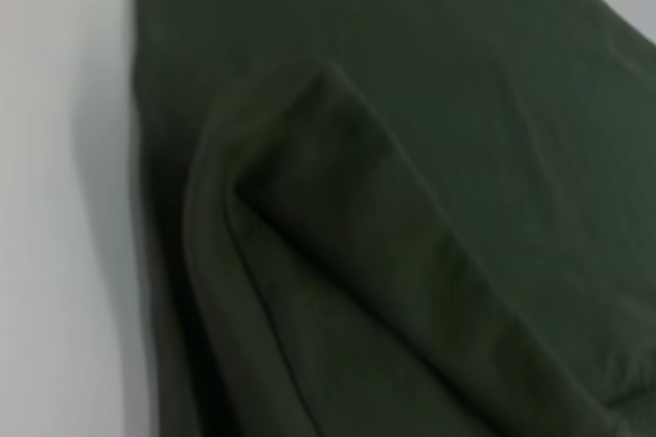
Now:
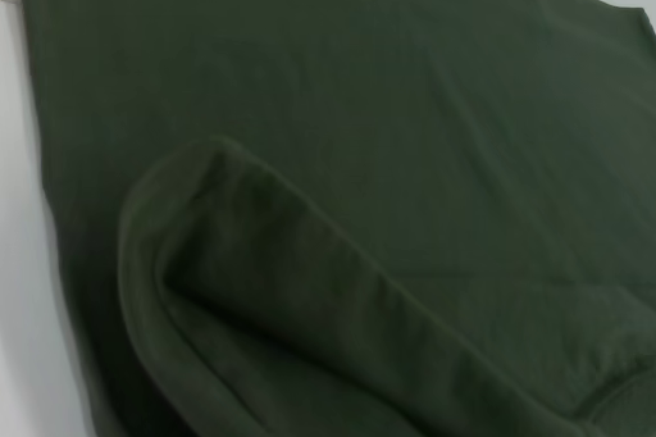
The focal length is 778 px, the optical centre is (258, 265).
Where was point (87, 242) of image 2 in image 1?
[167, 143]
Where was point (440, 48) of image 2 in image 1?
[509, 52]
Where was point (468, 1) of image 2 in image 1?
[539, 17]
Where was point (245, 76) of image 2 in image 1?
[327, 33]
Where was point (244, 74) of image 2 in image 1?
[326, 31]
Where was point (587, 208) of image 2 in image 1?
[627, 229]
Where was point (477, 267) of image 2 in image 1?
[520, 256]
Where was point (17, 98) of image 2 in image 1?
[118, 0]
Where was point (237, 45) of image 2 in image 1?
[324, 3]
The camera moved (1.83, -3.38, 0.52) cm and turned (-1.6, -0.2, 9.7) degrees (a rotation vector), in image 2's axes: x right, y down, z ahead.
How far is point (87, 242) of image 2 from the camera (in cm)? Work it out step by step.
In image 1: (167, 143)
Lens distortion: small
Corrected for the turn = (167, 143) rotated by (1.6, 0.2, -9.7) degrees = (148, 138)
Shift in y = 138 - 242 = -104 px
Pixels from centre = 138 - 265 = -127 px
Depth = (focal length * move down - pixels from centre * move ahead) / shift = (778 * (-3.38) - (-127) * 0.52) / (-104) = (-2629.64 - (-66.04)) / (-104) = -2563.6 / (-104) = 24.6 cm
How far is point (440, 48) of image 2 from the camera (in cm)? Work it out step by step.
In image 1: (509, 52)
Lens distortion: small
Corrected for the turn = (509, 52) rotated by (1.6, 0.2, -9.7) degrees = (472, -12)
Shift in y = -12 - 48 = -60 px
Pixels from centre = -12 - 265 = -277 px
Depth = (focal length * move down - pixels from centre * move ahead) / shift = (778 * (-3.38) - (-277) * 0.52) / (-60) = (-2629.64 - (-144.04)) / (-60) = -2485.6 / (-60) = 41.4 cm
